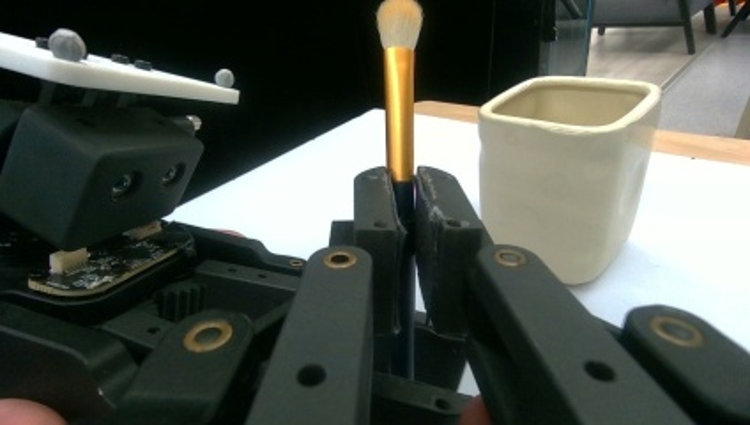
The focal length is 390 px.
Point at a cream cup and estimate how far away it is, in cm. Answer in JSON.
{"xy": [566, 177], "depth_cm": 19.9}
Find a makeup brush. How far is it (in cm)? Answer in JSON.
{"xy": [398, 87], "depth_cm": 9.3}
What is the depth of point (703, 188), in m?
0.303
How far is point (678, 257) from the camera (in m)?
0.249
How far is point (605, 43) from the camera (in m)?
3.169
